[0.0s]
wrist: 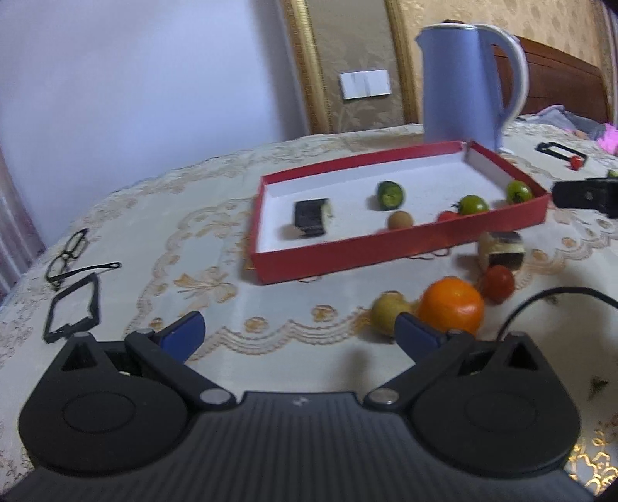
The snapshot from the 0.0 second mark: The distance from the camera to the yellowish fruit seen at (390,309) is 0.17 metres.
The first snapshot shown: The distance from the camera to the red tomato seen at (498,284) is 0.17 metres.
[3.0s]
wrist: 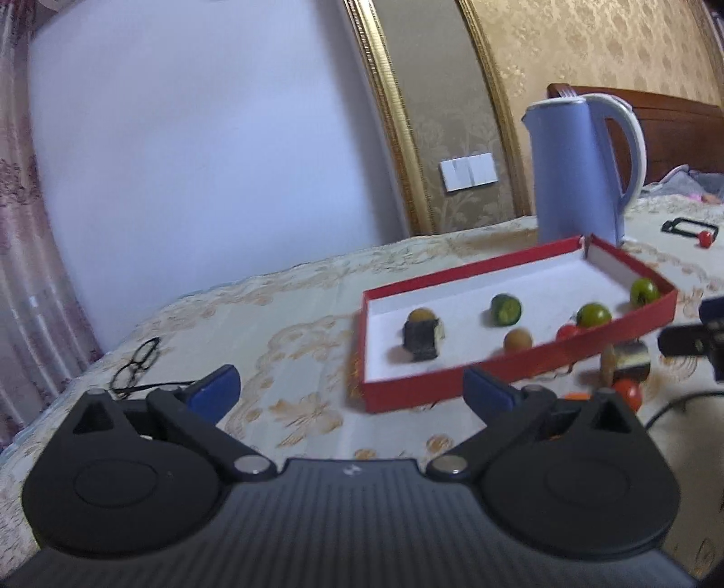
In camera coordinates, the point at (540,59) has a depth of 0.86 metres.
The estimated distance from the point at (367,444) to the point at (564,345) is 0.17 metres.
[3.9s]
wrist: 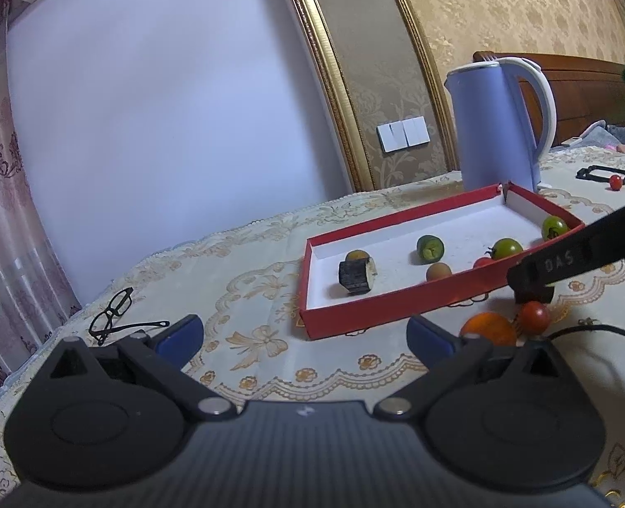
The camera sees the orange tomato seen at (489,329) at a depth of 0.18 metres.
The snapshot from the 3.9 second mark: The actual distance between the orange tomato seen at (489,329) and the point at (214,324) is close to 0.30 metres.
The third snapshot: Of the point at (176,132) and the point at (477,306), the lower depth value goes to the point at (477,306).
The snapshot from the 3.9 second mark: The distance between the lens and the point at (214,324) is 0.36 metres.
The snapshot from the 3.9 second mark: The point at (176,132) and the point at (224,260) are 0.63 metres apart.
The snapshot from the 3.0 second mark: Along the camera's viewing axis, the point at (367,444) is 0.23 metres out.
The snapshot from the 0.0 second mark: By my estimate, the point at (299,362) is 0.18 metres from the camera.
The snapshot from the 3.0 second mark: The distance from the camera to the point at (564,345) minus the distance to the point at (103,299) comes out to -0.77 metres.
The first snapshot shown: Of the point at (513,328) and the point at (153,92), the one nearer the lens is the point at (513,328).
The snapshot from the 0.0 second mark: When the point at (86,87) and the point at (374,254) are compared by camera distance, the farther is the point at (86,87).
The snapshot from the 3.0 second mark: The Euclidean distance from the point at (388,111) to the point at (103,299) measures 1.15 metres.
